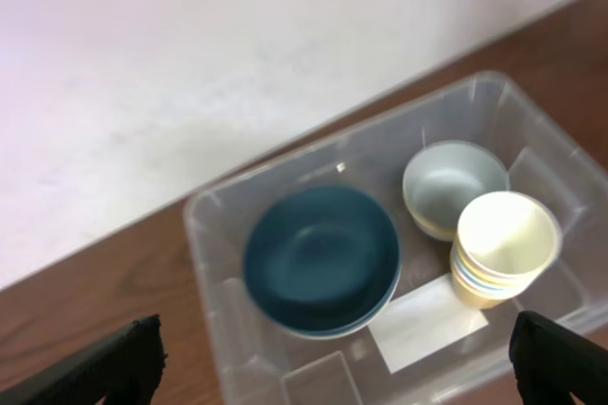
Query: Can you tell how far the white rectangular label is from the camera?
Result: roughly 41.6 cm
Query: Can you tell how far the dark blue bowl @ (321, 259) is from the camera?
Result: roughly 42.8 cm
Query: Can you tell how far the pale grey-blue bowl @ (450, 185) is from the camera?
Result: roughly 47.3 cm
Query: I need the width of the dark blue bowl @ (321, 259).
Result: roughly 16.4 cm
